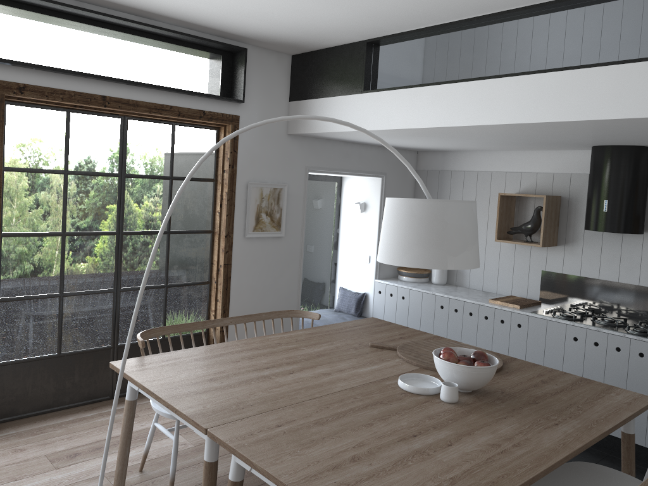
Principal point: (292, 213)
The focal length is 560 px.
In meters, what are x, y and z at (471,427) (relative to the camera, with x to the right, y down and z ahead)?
(0.75, 0.89, 2.32)

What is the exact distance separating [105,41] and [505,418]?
3.47 m

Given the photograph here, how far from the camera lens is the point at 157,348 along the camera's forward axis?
447 centimetres

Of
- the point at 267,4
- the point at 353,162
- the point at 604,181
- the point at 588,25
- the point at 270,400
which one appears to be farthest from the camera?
the point at 353,162

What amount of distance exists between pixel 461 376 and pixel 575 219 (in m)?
2.95

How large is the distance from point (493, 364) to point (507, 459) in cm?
75

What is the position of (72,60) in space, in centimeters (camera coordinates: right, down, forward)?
(-151, -105, 385)

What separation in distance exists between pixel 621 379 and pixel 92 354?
3907 millimetres

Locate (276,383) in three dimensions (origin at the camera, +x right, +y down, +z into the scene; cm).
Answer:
(-7, 82, 270)

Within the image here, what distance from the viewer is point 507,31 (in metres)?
3.49

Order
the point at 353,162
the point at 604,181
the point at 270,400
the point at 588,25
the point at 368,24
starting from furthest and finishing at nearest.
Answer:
1. the point at 353,162
2. the point at 604,181
3. the point at 368,24
4. the point at 588,25
5. the point at 270,400

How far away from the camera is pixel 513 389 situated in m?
2.80

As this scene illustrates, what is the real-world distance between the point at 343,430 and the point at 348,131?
2.68 metres

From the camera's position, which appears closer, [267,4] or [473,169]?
[267,4]

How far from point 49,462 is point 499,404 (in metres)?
2.55

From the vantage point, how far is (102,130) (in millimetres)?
4045

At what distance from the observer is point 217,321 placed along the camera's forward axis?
11.9ft

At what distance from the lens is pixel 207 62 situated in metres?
4.54

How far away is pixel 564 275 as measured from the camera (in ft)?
16.4

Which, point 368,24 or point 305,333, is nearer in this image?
point 305,333

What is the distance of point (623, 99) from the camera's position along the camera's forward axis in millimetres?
2922

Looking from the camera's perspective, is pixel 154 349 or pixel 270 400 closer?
pixel 270 400

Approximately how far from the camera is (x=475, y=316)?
198 inches
